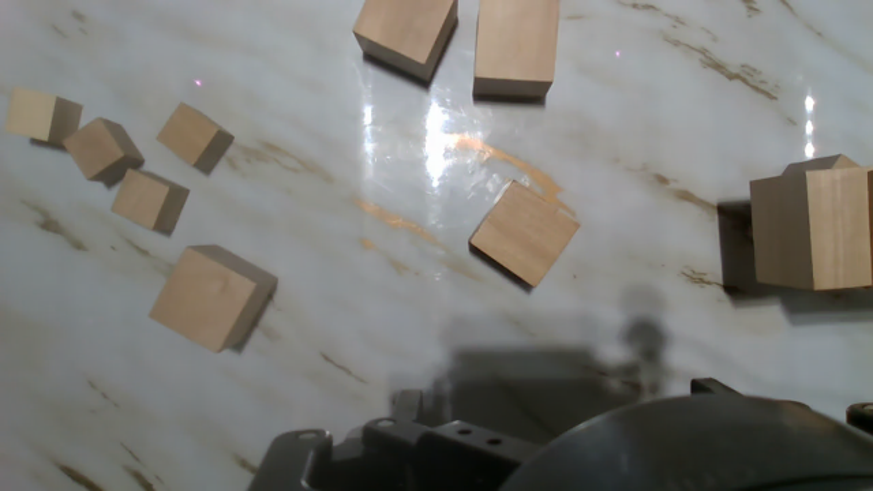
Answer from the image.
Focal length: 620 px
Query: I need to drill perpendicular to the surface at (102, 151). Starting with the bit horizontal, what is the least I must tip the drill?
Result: About 89°.
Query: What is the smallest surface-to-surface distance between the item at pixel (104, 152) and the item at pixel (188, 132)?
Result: About 2.2 cm.
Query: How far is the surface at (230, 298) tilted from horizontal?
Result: About 1°.
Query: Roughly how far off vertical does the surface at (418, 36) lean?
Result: About 88°.
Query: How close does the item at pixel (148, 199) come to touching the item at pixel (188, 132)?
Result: About 1.5 cm.
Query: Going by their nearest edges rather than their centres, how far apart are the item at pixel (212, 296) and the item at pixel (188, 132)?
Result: About 4.9 cm.
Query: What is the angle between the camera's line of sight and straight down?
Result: About 1°.
